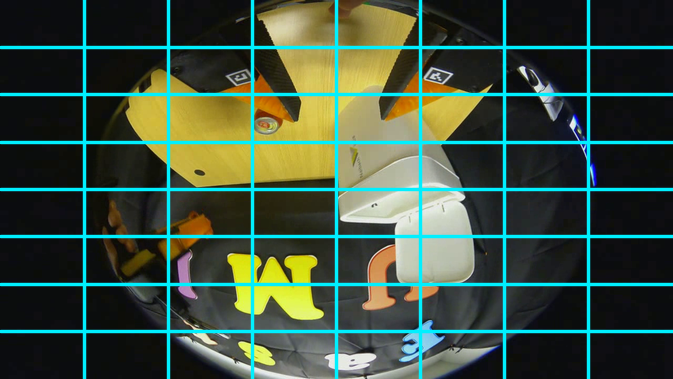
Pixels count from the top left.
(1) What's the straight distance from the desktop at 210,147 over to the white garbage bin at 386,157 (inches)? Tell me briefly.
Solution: They're about 22.4 in apart.
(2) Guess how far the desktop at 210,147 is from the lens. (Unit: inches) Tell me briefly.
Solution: Estimated at 17.7 in.
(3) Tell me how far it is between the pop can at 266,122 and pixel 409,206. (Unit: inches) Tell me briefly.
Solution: roughly 14.7 in
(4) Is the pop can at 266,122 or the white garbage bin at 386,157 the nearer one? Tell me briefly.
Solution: the white garbage bin
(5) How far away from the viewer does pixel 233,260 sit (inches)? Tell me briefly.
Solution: I'd estimate 19.2 in.
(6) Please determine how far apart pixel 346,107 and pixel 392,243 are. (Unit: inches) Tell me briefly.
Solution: Somewhere around 20.4 in.
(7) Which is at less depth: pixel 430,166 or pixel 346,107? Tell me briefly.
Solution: Pixel 430,166 is nearer the lens.
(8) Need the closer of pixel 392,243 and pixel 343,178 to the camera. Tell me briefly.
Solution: Looks like pixel 343,178.
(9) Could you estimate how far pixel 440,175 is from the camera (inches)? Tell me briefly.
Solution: 8.3 in or so.
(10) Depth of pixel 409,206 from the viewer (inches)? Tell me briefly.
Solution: It's about 14.4 in away.
